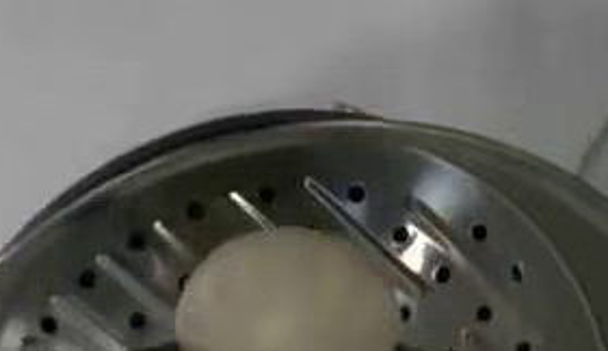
[request] depth check: the point at (301, 163) vs the point at (184, 83), which is farther
[reply] point at (184, 83)
[request] depth check: the point at (29, 83) vs the point at (111, 334), which is farther
[reply] point at (29, 83)
[request] For this image, determine the depth of the point at (72, 282). Report lengths in m. Just the number.
[reply] 0.26
